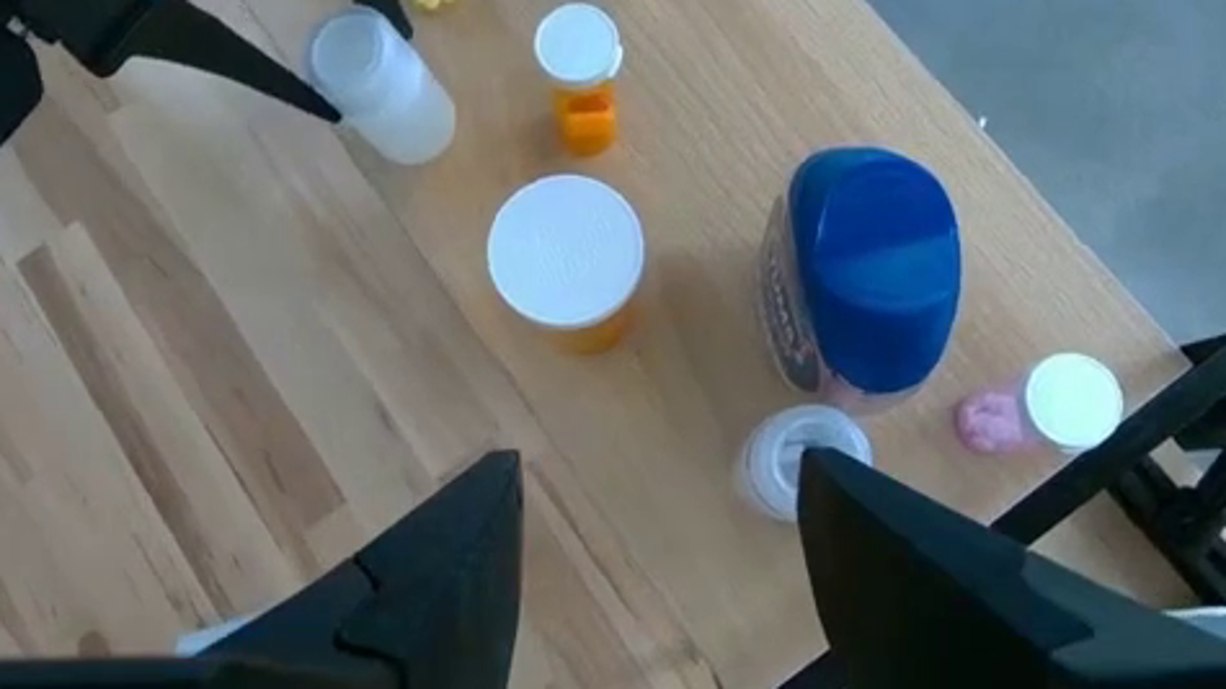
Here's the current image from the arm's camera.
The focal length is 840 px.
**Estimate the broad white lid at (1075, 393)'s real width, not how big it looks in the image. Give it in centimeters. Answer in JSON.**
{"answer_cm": 2.6}

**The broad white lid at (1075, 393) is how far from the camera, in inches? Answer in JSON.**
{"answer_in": 9.0}

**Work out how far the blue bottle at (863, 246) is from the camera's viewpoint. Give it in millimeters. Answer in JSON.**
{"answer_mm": 211}

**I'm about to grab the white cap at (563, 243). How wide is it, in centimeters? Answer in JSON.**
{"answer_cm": 4.4}

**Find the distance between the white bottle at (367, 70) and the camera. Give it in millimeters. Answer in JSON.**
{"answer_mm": 268}

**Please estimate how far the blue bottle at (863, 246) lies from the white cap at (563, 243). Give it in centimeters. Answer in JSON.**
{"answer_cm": 8.2}

